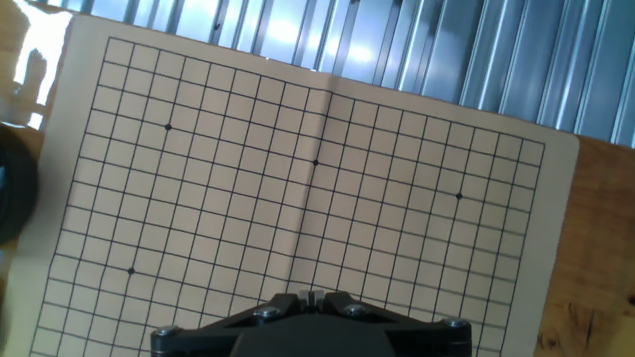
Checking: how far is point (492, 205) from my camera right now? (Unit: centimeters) 43.2
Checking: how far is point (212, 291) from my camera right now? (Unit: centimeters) 41.8
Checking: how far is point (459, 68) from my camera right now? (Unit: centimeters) 43.7
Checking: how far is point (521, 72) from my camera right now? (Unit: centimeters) 44.0
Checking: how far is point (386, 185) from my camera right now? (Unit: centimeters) 42.7
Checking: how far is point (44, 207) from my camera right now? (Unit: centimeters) 41.3
